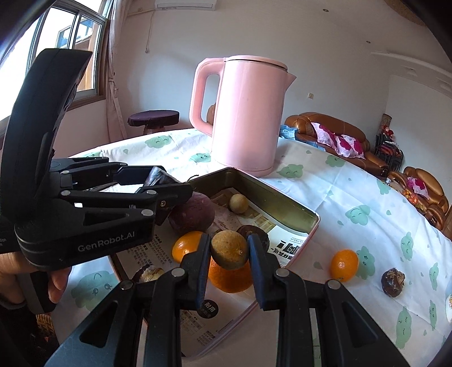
Determine the 3D coordinates of the round purple tuber in the camera frame, defined as x forward, y left, z up, and express them in inches.
(6.6, 1.3, -0.8)
